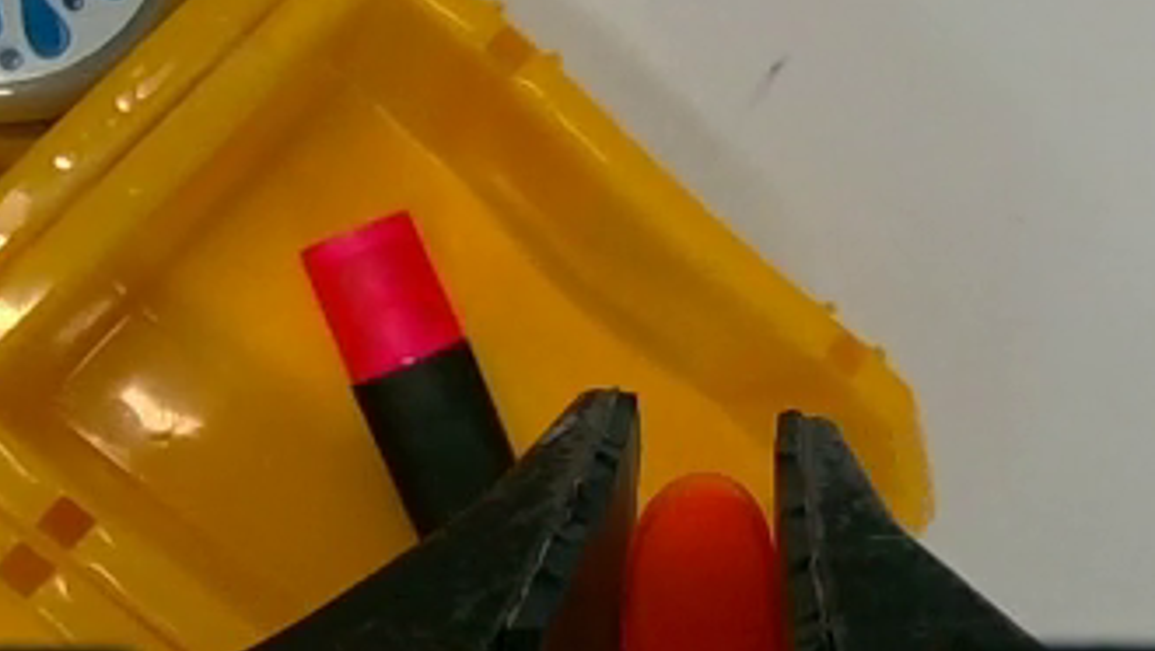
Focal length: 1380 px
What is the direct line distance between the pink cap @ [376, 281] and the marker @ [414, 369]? ~2.1 centimetres
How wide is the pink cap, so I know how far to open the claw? 2.6 centimetres wide.
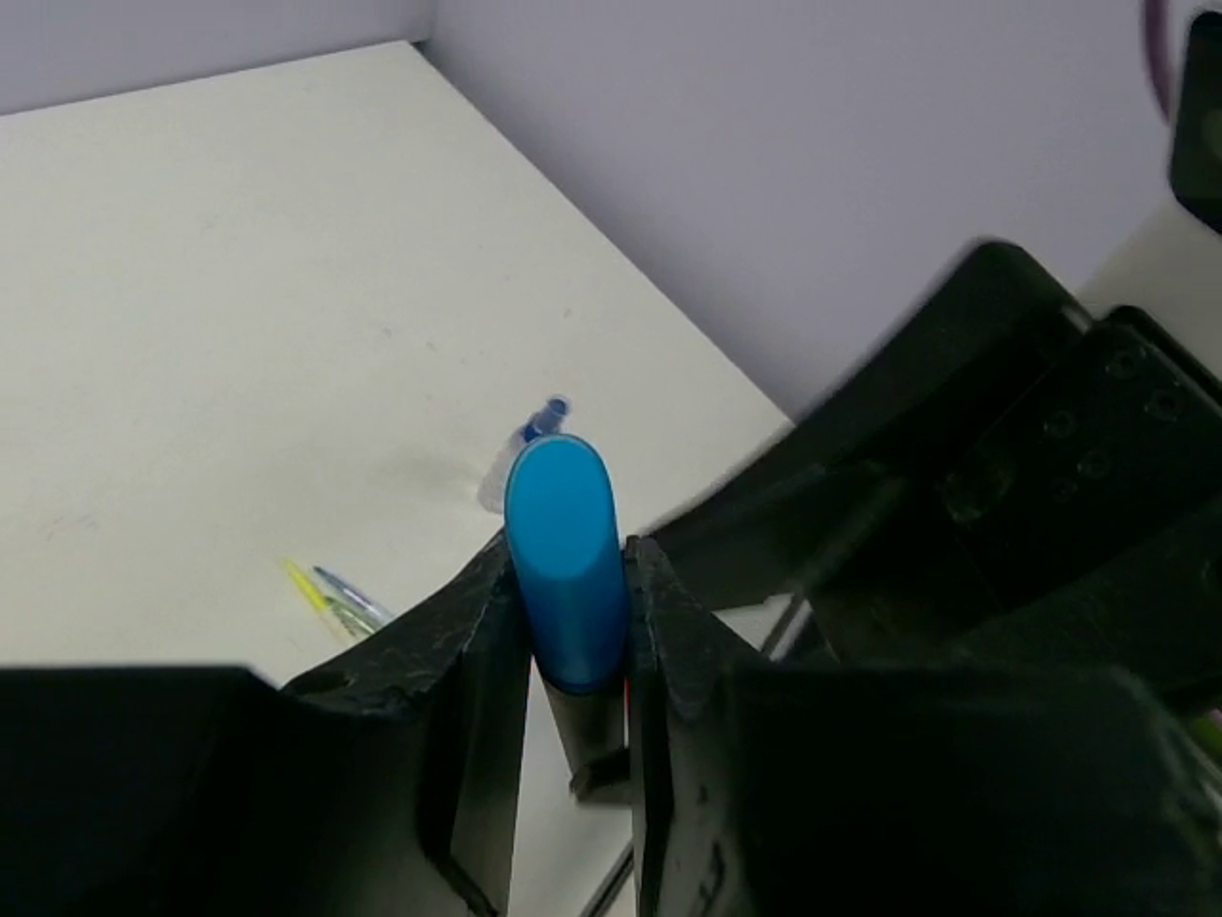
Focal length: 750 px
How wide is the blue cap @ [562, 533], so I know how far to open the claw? 1.5 centimetres wide.
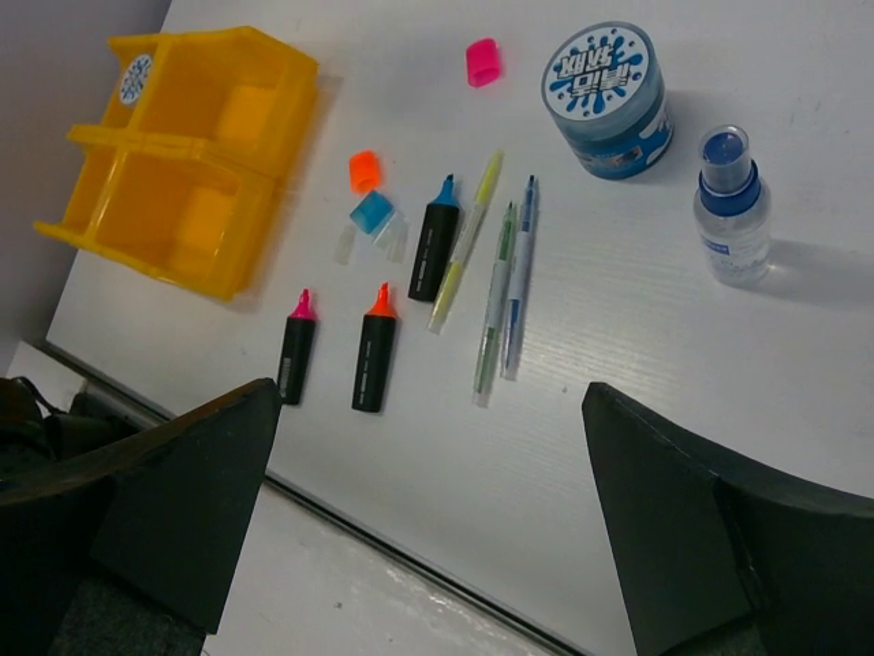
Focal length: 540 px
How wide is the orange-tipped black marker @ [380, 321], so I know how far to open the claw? 2.6 centimetres wide.
